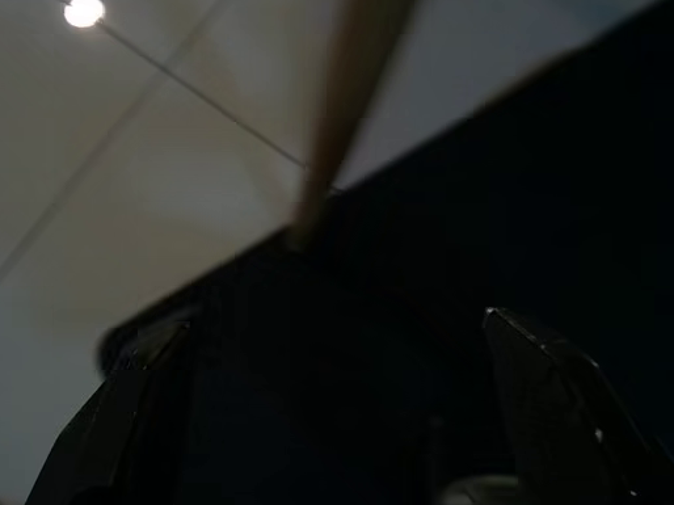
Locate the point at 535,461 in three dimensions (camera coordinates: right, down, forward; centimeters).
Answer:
(3.3, 3.5, 8.9)

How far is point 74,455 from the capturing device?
2.70 inches

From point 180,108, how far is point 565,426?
0.768 metres

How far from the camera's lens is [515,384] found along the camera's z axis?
98 millimetres

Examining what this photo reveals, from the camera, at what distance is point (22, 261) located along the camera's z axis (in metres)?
0.721

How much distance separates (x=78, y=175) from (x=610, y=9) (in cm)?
82.5

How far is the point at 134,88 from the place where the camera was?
0.766 metres

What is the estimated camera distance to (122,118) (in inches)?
29.94

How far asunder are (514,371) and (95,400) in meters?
0.073

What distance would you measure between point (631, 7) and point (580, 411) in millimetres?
925

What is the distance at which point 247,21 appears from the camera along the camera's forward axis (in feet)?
2.582

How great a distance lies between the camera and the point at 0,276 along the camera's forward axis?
71.4 centimetres

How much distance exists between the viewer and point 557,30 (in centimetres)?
81.3

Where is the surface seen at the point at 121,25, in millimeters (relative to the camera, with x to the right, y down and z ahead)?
(-325, -342, 782)

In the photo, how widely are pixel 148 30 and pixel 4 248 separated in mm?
384

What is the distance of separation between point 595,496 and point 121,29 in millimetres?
876

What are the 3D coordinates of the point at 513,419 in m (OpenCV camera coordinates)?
(0.032, 0.031, 0.098)

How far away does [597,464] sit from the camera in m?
0.075
